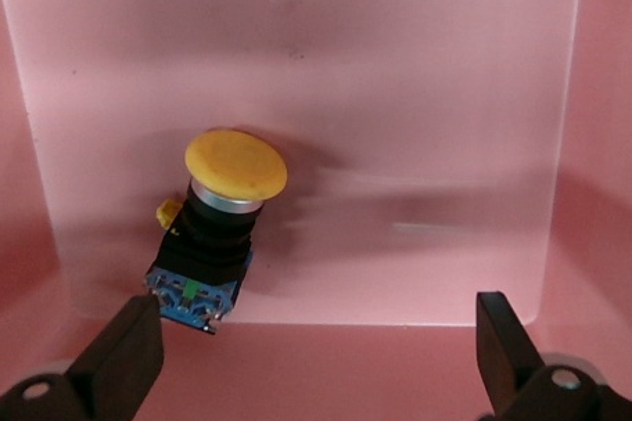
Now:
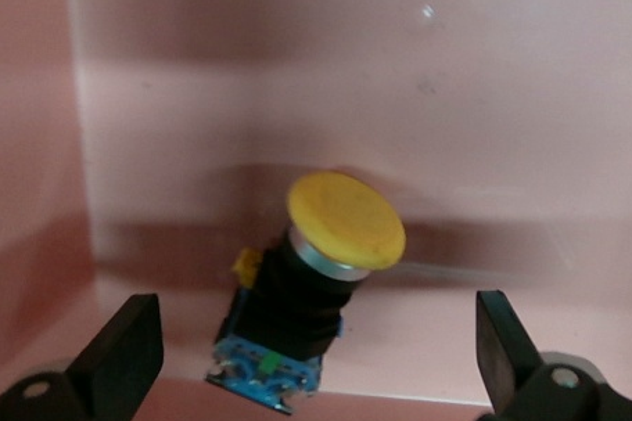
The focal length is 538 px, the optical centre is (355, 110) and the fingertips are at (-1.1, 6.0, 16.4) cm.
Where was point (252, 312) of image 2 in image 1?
[170, 247]
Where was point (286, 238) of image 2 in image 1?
[190, 186]
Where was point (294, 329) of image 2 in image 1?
[204, 259]
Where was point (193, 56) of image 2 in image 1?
[108, 53]
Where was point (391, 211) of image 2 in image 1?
[275, 154]
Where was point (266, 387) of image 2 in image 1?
[191, 311]
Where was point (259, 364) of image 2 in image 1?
[183, 292]
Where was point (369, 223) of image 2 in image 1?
[255, 166]
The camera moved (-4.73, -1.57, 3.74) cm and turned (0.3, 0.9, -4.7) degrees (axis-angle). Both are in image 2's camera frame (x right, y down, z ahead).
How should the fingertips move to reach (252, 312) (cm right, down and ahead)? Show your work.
Same point in image 1: (170, 247)
Lens distortion: small
Without the rotation = (170, 247) rotated by (-0.3, -0.9, 4.7) degrees = (149, 235)
Parallax in x = 149 - 252 = -103 px
Pixels from centre = 149 - 355 = -206 px
Depth = (focal length * move right - pixels from centre * move ahead) / parallax = (538 * (-4.73) - (-206) * 3.74) / (-103) = (-2544.74 - (-770.44)) / (-103) = -1774.3 / (-103) = 17.2 cm
Right of the camera = (x - centre x) * depth / focal length = (252 - 355) * 17.2 / 538 = -3.3 cm
Down from the camera = (y - centre y) * depth / focal length = (312 - 110) * 17.2 / 538 = 6.5 cm
Offset = (right, down, depth) - fingertips = (-3.3, 6.5, 17.2) - (-1.1, 6.0, 16.4) = (-2.2, 0.5, 0.8) cm
Between the fingers? maybe
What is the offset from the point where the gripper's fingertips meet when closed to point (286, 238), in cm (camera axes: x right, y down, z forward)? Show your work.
Same point in image 1: (190, 186)
Lens distortion: small
Without the rotation = (190, 186) rotated by (-0.3, -0.9, 4.7) degrees = (175, 175)
Parallax in x = 175 - 286 = -111 px
Pixels from centre = 175 - 355 = -180 px
Depth = (focal length * move right - pixels from centre * move ahead) / parallax = (538 * (-4.73) - (-180) * 3.74) / (-111) = (-2544.74 - (-673.2)) / (-111) = -1871.54 / (-111) = 16.9 cm
Right of the camera = (x - centre x) * depth / focal length = (286 - 355) * 16.9 / 538 = -2.2 cm
Down from the camera = (y - centre y) * depth / focal length = (238 - 110) * 16.9 / 538 = 4.0 cm
Offset = (right, down, depth) - fingertips = (-2.2, 4.0, 16.9) - (-1.1, 6.0, 16.4) = (-1.1, -2.0, 0.5) cm
Between the fingers? no
